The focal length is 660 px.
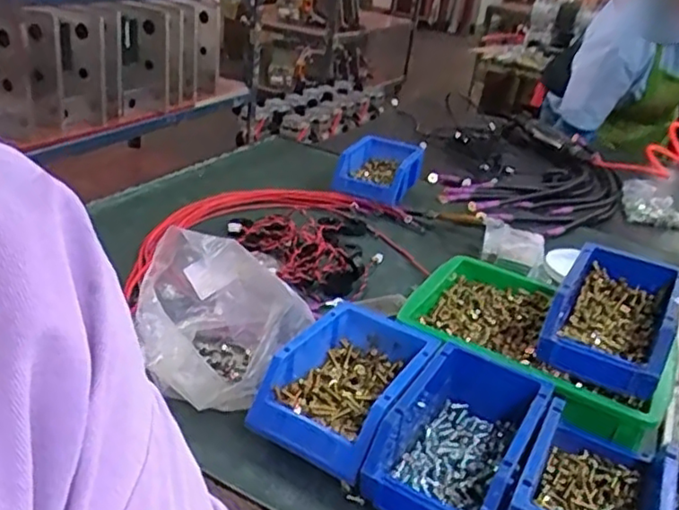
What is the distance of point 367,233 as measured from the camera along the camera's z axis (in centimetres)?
95.5

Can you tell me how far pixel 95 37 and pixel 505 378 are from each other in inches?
66.02

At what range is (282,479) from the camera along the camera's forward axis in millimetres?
535

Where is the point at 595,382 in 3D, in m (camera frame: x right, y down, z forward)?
(0.225, 0.112, 0.578)

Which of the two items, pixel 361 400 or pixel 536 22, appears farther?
pixel 536 22

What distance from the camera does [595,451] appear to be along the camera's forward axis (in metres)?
0.56

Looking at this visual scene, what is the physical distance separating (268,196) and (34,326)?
0.85 metres

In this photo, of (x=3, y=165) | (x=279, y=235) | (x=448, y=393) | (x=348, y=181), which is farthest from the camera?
(x=348, y=181)

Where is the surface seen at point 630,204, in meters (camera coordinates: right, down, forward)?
(0.572, -0.100, 1.290)

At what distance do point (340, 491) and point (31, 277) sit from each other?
0.39 metres

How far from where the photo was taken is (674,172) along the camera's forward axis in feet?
4.82

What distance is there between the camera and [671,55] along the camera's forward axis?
172.4 centimetres

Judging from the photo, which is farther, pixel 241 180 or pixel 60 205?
pixel 241 180

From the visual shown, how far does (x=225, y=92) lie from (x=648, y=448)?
2.12 meters

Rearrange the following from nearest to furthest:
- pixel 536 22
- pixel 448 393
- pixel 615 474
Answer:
pixel 615 474 < pixel 448 393 < pixel 536 22

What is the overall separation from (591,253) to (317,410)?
0.34 metres

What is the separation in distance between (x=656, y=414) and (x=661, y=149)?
3.212 feet

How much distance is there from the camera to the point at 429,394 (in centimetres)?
61.6

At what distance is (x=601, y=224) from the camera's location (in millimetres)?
1220

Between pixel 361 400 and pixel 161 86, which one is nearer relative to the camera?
pixel 361 400

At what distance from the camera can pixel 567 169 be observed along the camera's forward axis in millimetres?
1340

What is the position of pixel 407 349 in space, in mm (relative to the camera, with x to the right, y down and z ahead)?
(64, 89, 615)

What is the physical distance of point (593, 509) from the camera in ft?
1.69
